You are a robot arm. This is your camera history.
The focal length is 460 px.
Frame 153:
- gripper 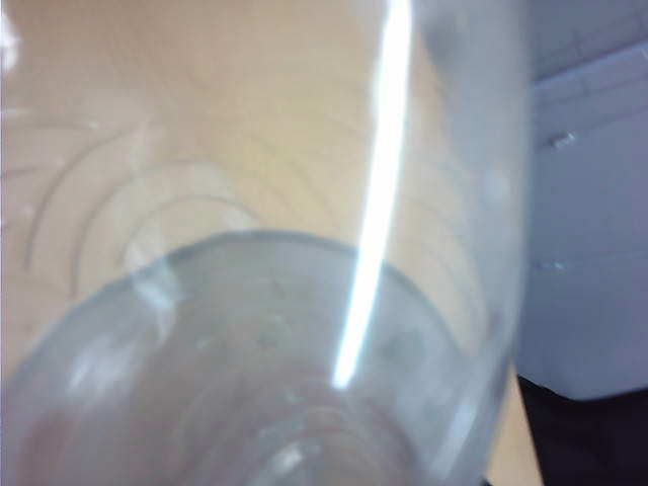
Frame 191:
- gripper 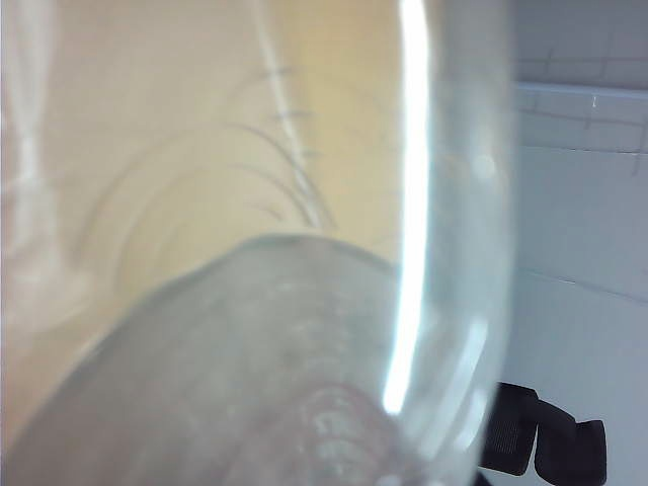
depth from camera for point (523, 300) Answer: 165cm.
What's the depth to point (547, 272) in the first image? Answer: 164cm.
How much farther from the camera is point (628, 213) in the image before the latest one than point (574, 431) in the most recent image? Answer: 33cm.
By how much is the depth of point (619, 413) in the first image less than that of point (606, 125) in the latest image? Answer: 24cm.
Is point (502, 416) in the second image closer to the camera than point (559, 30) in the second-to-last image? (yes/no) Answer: Yes.
